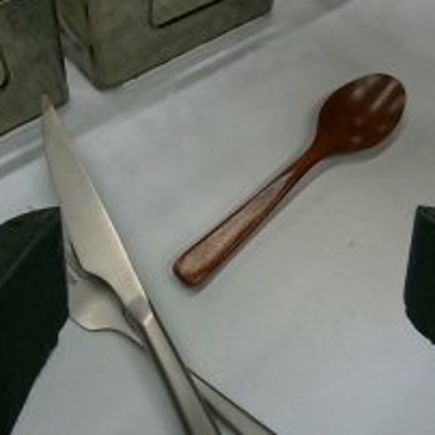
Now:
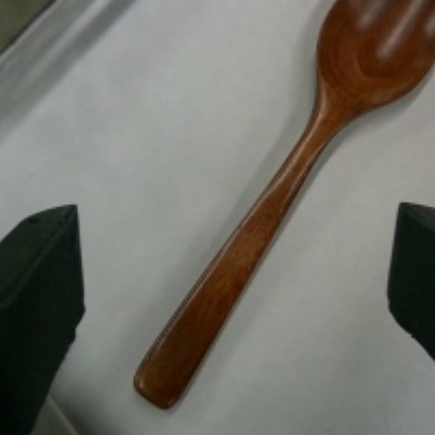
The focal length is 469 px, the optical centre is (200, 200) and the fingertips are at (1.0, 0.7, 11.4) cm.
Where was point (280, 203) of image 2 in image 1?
[283, 189]
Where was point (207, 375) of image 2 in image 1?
[222, 278]
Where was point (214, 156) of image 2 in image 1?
[246, 159]
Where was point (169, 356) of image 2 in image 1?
[201, 253]
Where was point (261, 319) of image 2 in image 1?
[263, 254]
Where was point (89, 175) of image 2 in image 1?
[167, 152]
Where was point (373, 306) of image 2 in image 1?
[339, 263]
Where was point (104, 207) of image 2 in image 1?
[173, 171]
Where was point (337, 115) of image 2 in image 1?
[326, 147]
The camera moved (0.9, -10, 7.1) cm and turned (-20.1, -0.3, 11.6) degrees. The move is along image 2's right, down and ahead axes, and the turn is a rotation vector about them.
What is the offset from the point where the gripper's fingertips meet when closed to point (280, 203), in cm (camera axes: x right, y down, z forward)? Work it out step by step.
Same point in image 1: (283, 189)
Lens distortion: small
With the camera's turn undone = (283, 189) rotated by (20.1, 0.3, -11.6) degrees = (270, -2)
Disparity in y = -2 - 203 = -205 px
Pixels from centre = -2 - 200 = -202 px
Depth = (focal length * move down - pixels from centre * move ahead) / disparity = (469 * (-10) - (-202) * 7.1) / (-205) = (-4690 - (-1434.2)) / (-205) = -3255.8 / (-205) = 15.9 cm
Right of the camera = (x - centre x) * depth / focal length = (280 - 200) * 15.9 / 469 = 2.7 cm
Down from the camera = (y - centre y) * depth / focal length = (203 - 200) * 15.9 / 469 = 0.1 cm
Offset = (right, down, depth) - fingertips = (2.7, 0.1, 15.9) - (1.0, 0.7, 11.4) = (1.7, -0.6, 4.5) cm
Would the fingertips close on that exact spot? no
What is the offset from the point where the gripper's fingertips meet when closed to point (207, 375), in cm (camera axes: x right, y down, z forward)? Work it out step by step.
Same point in image 1: (222, 278)
Lens distortion: small
With the camera's turn undone = (222, 278) rotated by (20.1, 0.3, -11.6) degrees = (223, 107)
Disparity in y = 107 - 375 = -268 px
Pixels from centre = 107 - 200 = -93 px
Depth = (focal length * move down - pixels from centre * move ahead) / disparity = (469 * (-10) - (-93) * 7.1) / (-268) = (-4690 - (-660.3)) / (-268) = -4029.7 / (-268) = 15.0 cm
Right of the camera = (x - centre x) * depth / focal length = (207 - 200) * 15.0 / 469 = 0.2 cm
Down from the camera = (y - centre y) * depth / focal length = (375 - 200) * 15.0 / 469 = 5.6 cm
Offset = (right, down, depth) - fingertips = (0.2, 5.6, 15.0) - (1.0, 0.7, 11.4) = (-0.8, 4.9, 3.6) cm
Would the fingertips close on that exact spot? no
